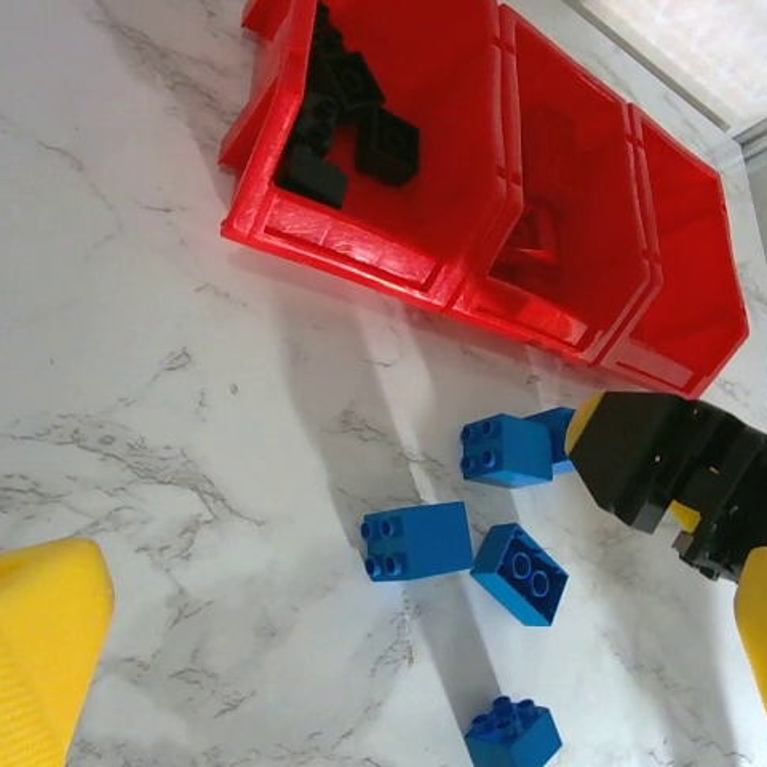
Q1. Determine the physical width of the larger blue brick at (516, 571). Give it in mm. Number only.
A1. 37

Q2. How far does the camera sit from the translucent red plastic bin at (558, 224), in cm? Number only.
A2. 42.8

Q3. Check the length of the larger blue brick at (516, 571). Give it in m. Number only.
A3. 0.053

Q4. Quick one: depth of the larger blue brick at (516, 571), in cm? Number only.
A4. 33.2

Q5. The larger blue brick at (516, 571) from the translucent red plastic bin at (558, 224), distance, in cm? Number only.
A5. 23.3

